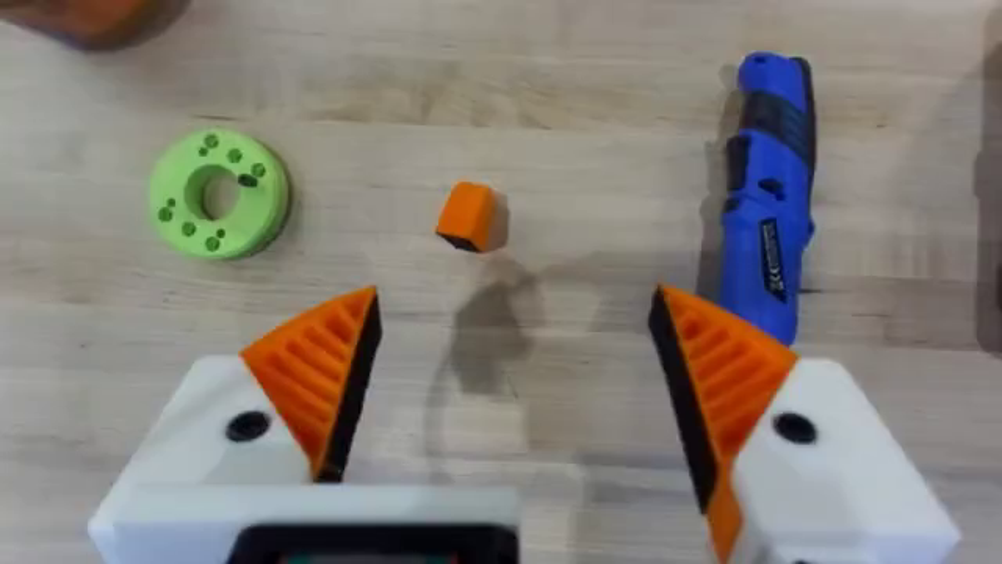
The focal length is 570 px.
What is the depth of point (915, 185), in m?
0.39
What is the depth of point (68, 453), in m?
0.40
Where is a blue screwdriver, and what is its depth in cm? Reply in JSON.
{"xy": [766, 257], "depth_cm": 34.2}
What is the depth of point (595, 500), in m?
0.38
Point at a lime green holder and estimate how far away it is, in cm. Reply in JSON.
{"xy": [219, 191], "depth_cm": 39.9}
